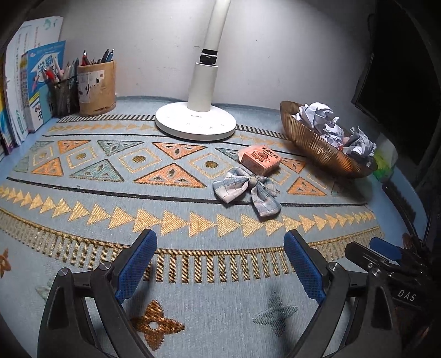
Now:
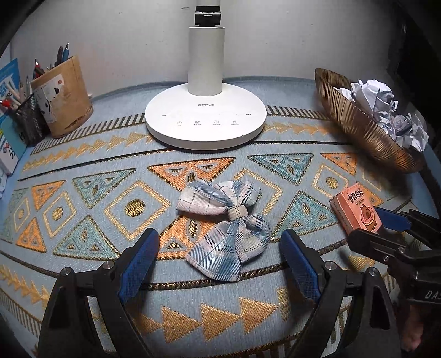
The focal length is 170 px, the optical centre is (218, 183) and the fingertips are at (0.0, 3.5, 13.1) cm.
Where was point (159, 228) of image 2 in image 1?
[151, 170]
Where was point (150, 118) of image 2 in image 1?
[159, 117]
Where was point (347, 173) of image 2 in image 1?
[291, 170]
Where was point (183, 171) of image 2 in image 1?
[173, 148]
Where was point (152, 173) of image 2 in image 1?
[154, 145]
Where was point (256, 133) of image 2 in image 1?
[224, 136]
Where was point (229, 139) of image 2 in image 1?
[205, 135]
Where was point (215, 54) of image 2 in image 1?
[209, 84]
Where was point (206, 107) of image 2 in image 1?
[196, 117]
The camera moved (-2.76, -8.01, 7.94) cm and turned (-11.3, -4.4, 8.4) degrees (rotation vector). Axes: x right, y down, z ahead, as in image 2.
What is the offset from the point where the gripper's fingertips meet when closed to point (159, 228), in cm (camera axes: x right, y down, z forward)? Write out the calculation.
In image 1: (151, 170)
Lens distortion: small
With the camera's turn undone = (151, 170) rotated by (11.3, 4.4, -8.4) degrees = (160, 145)
Shift in y = 145 - 228 = -83 px
Pixels from centre = 145 - 183 = -38 px
Depth = (focal length × move down - pixels from centre × move ahead) / shift = (170 × (-8.01) - (-38) × 7.94) / (-83) = (-1361.7 - (-301.72)) / (-83) = -1059.98 / (-83) = 12.8 cm
Right of the camera ≈ -4.8 cm
Down from the camera ≈ 3.6 cm
Offset = (right, down, depth) - fingertips = (-4.8, 3.6, 12.8) - (0.0, 3.5, 13.1) = (-4.8, 0.1, -0.3) cm
Between the fingers? maybe
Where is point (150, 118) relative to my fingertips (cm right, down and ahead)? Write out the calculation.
In image 1: (159, 117)
Lens distortion: too large to triangulate
Depth ≈ 17.6 cm
Right of the camera ≈ -8.0 cm
Down from the camera ≈ -7.6 cm
Offset = (right, down, depth) - fingertips = (-8.0, -7.6, 17.6) - (0.0, 3.5, 13.1) = (-8.0, -11.1, 4.5) cm
Between the fingers? no
